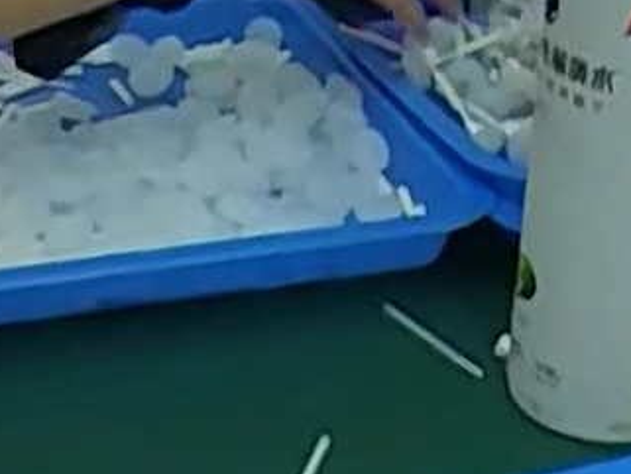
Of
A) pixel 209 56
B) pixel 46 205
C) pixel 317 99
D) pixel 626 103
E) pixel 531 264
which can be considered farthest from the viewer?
pixel 209 56

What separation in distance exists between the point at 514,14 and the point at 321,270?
0.221 metres

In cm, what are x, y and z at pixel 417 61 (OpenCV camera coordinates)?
(5.2, -8.9, 71.4)

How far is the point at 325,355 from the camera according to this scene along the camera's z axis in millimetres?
547

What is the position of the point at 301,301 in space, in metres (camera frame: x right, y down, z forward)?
(-0.006, 0.026, 0.572)

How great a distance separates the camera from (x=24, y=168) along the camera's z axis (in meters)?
0.639

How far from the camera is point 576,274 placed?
0.482 metres

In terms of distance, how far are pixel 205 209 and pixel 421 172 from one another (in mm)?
102

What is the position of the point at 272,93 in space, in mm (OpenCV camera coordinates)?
(-23, -76, 748)

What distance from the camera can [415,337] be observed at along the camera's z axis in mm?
541

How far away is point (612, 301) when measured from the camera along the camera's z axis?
47.9 centimetres

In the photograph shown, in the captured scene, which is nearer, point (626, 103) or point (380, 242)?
point (626, 103)

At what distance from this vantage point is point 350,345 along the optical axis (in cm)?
54.5

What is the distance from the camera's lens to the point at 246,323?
0.559 m

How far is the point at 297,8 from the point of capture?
837 mm

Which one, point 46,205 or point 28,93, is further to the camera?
point 28,93

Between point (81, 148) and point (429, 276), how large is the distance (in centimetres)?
19.0

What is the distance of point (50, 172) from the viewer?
63.9 cm

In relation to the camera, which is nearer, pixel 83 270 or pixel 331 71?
pixel 83 270

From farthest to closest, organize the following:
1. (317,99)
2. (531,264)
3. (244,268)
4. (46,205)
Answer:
(317,99) > (46,205) > (244,268) > (531,264)

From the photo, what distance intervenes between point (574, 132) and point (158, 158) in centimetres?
26.3

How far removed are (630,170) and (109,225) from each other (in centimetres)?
25.1

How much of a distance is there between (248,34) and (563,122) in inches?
16.33
